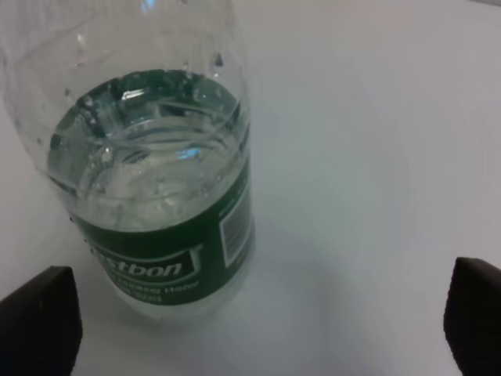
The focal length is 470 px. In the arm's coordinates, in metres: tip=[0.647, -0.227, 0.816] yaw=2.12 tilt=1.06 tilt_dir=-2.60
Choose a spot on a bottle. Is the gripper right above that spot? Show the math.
Bottle: at (153, 222)
Where the gripper would land: below the picture
Gap right in the picture ≈ -0.028 m
Gap up in the picture ≈ 0.019 m
Picture right, in the arm's axes = (cos(yaw), sin(yaw)) = (cos(2.12), sin(2.12)) = (-0.522, 0.853)
Picture up, in the arm's axes = (-sin(yaw), cos(yaw)) = (-0.853, -0.522)
Move = gap right · picture right + gap up · picture up = -0.028 · (-0.522, 0.853) + 0.019 · (-0.853, -0.522) = (-0.002, -0.034) m
Goal = tip + move = (0.647, -0.227) + (-0.002, -0.034) = (0.645, -0.261) m
Length of the move = √((-0.002)² + (-0.034)²) = 0.034 m
Lined up (within 0.02 m)? 0.034 ≥ 0.02, so no
